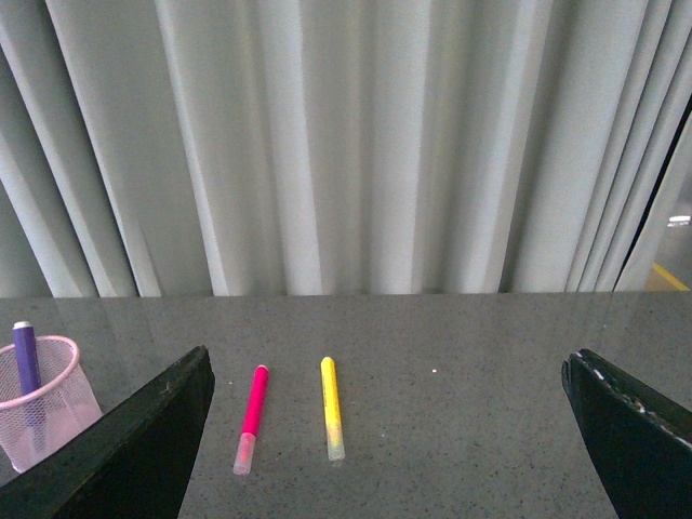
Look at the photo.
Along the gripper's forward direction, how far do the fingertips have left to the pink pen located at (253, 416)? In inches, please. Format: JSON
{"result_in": 8.9}

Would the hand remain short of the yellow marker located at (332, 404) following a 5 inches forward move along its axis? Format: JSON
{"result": true}

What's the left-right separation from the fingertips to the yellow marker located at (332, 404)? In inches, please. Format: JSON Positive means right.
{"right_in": -0.9}

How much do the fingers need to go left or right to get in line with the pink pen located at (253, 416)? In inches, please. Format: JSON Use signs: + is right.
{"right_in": -4.1}

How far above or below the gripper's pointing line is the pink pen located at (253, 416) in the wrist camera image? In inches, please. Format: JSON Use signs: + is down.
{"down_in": 11.3}

